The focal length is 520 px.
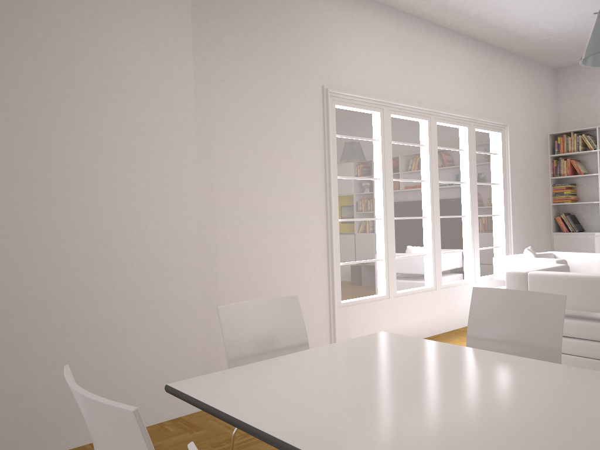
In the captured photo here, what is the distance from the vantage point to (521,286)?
4077 mm

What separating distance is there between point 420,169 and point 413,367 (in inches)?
156

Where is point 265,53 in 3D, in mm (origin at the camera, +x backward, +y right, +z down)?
(-4311, -289, -1337)

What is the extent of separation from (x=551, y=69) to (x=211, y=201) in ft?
20.5

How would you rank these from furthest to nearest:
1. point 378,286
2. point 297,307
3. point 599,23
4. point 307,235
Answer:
point 378,286 → point 307,235 → point 599,23 → point 297,307

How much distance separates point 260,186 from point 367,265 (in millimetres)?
1511

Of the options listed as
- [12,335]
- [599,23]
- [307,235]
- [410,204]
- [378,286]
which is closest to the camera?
[12,335]

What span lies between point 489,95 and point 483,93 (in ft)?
0.51

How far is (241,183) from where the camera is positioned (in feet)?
13.5

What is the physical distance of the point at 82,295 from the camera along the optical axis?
313 centimetres

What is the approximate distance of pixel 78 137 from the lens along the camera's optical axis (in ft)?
10.3

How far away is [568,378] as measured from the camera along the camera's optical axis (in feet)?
5.96

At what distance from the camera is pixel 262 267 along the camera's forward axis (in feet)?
13.9

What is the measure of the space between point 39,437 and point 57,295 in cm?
81

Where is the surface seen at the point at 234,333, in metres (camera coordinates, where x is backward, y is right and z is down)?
(-2.36, -0.30, 0.54)

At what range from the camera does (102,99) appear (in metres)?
3.25

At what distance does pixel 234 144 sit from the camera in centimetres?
409

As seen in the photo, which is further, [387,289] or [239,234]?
[387,289]

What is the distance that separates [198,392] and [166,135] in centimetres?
215

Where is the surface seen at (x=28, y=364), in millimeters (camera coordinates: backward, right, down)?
(-2929, -1531, 846)

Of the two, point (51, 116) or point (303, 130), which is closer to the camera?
point (51, 116)

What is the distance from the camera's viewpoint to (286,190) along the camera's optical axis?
4416mm

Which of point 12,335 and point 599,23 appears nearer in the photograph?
point 12,335
